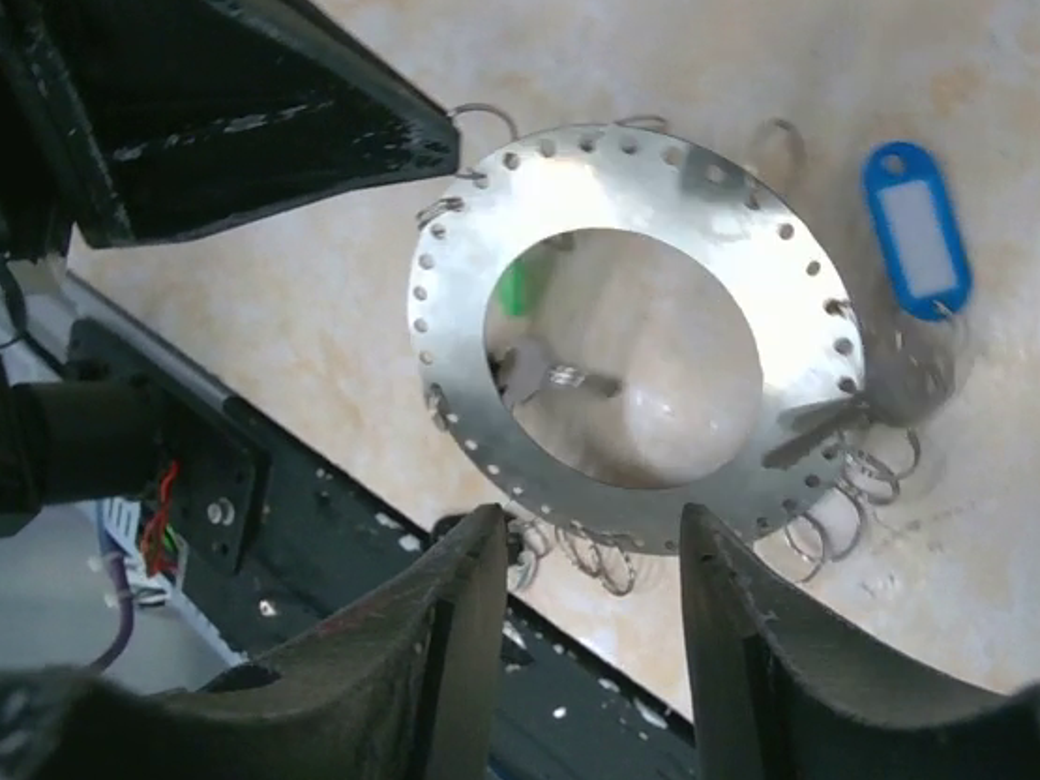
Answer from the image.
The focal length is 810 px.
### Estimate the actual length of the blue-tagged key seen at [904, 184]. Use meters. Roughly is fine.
0.05 m

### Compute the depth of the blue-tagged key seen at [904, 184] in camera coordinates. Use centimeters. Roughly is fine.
22 cm

